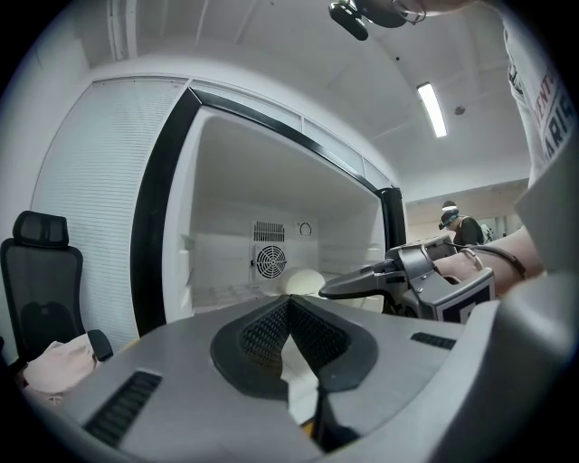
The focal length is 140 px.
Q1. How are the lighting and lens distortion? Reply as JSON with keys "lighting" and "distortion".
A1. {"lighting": "bright indoor artificial light", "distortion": "strong fisheye"}

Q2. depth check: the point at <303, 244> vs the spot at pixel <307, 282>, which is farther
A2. the point at <303, 244>

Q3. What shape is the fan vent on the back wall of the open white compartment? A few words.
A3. Round, with a circular grille

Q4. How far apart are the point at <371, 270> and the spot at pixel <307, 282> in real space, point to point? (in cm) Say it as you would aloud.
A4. nine centimetres

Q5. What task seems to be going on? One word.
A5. Grasping

